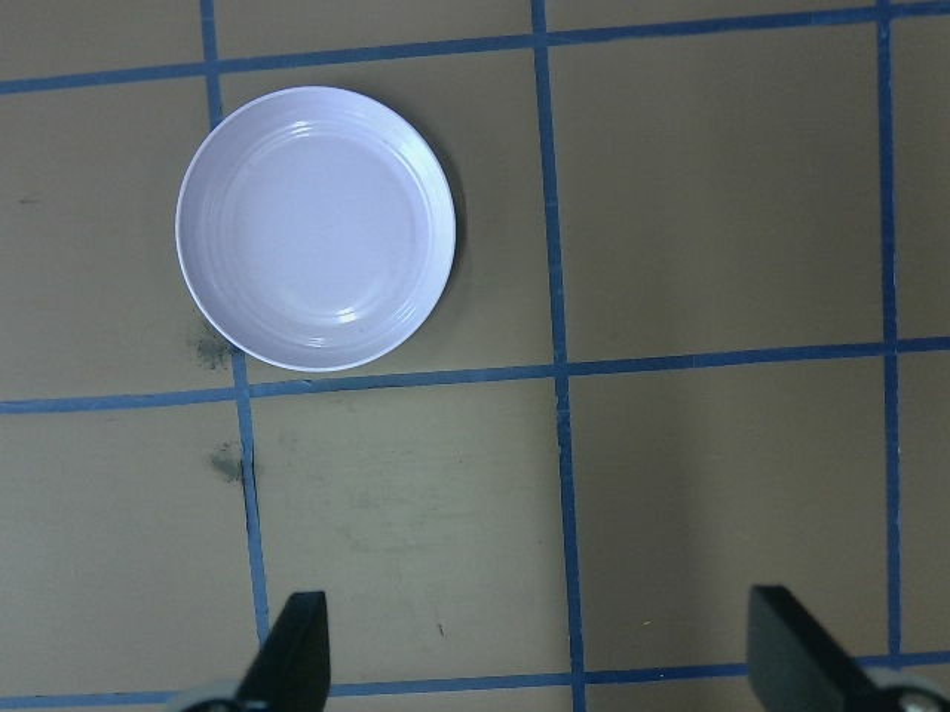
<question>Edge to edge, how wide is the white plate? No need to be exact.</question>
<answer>approximately 8 inches</answer>
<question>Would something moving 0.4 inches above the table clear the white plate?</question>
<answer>no</answer>
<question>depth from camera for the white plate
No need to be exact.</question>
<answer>approximately 20 inches</answer>
